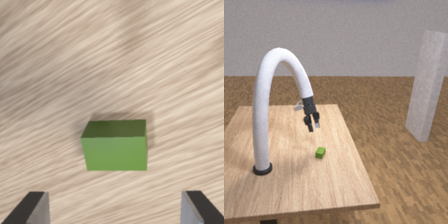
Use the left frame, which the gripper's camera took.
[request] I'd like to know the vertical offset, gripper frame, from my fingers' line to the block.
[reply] Offset is 4 millimeters up.
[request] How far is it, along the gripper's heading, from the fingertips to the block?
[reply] 111 millimeters in the pointing direction.
